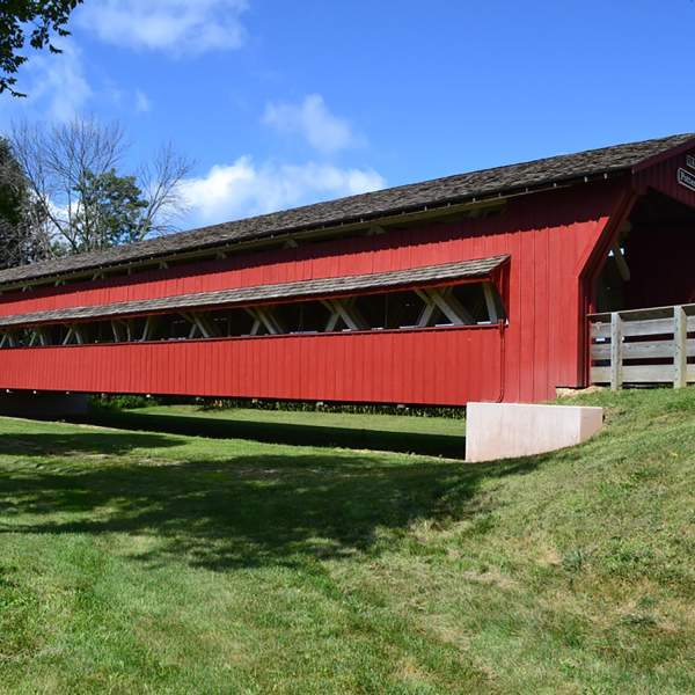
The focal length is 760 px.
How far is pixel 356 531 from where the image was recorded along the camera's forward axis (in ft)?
23.6

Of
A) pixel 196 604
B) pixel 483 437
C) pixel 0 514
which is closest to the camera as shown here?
pixel 196 604

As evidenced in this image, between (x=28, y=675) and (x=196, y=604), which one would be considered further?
(x=196, y=604)

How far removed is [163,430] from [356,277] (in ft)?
33.3

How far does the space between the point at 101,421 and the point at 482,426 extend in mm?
18884

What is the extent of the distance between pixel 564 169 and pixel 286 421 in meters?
16.3

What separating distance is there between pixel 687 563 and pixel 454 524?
2.34m

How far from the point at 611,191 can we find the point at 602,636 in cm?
959

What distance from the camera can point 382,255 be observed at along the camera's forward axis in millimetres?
15945

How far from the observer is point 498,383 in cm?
1345

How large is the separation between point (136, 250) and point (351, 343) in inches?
425

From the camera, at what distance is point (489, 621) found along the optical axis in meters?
4.84

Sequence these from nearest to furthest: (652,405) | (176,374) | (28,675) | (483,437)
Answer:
(28,675), (652,405), (483,437), (176,374)

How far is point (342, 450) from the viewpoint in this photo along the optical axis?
15.7 meters

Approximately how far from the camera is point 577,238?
508 inches

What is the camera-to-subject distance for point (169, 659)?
13.6ft

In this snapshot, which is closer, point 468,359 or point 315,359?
point 468,359

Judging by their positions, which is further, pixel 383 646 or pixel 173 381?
pixel 173 381

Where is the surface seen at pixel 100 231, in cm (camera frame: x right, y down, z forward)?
(-1644, -774, 5038)

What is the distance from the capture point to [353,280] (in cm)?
1606

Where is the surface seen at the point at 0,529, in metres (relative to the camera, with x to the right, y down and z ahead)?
(-3.33, 1.75, 7.27)

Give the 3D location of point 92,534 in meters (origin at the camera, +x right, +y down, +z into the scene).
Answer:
(-2.43, 1.78, 7.20)

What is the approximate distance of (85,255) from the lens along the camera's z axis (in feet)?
93.9
